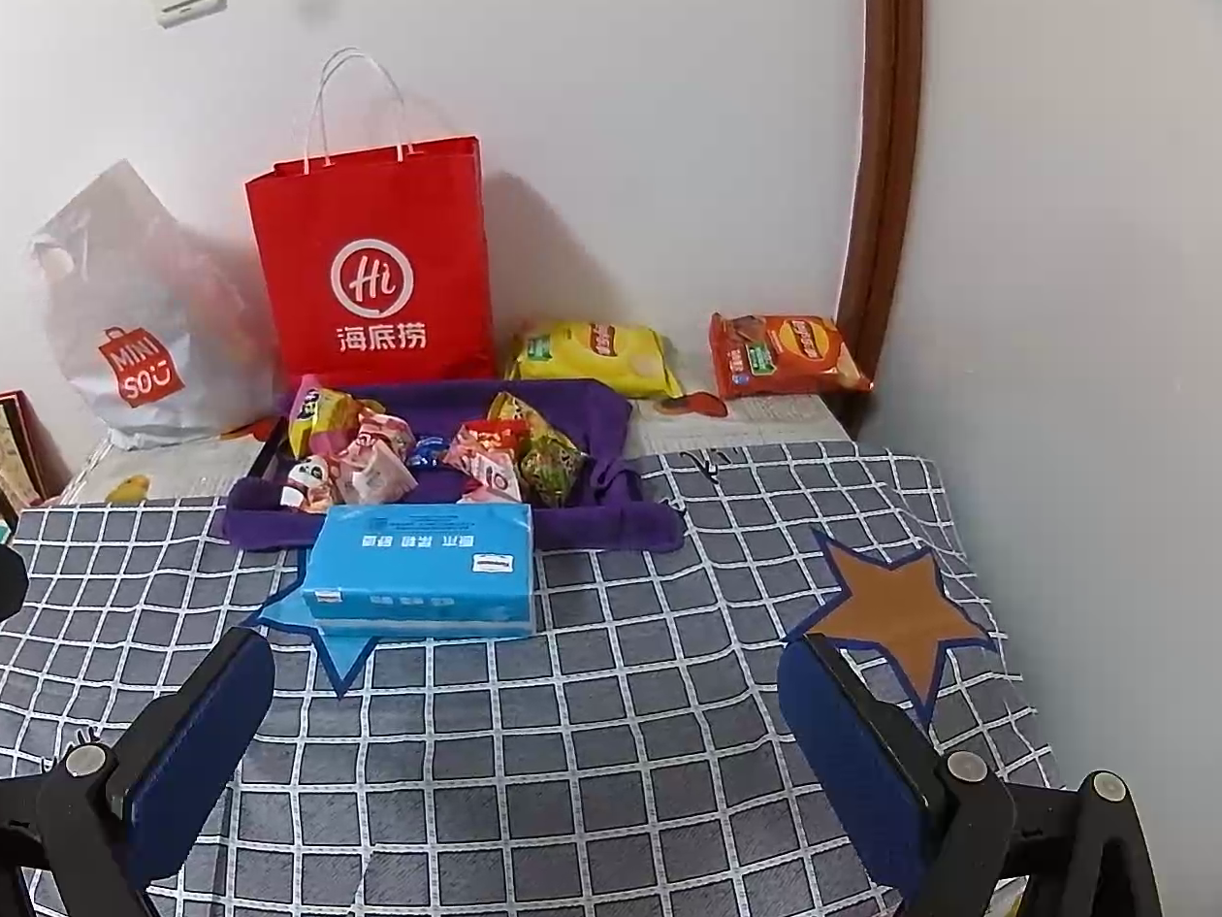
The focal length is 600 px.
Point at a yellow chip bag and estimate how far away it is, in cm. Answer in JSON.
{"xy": [595, 355], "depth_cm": 63.7}
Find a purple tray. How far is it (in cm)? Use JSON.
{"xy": [604, 424], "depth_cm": 55.9}
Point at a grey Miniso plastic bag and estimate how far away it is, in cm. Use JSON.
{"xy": [129, 327], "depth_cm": 50.1}
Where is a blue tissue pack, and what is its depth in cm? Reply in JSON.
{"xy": [425, 572], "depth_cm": 38.1}
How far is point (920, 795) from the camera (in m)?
0.058
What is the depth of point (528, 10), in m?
0.491
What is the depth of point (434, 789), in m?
0.307
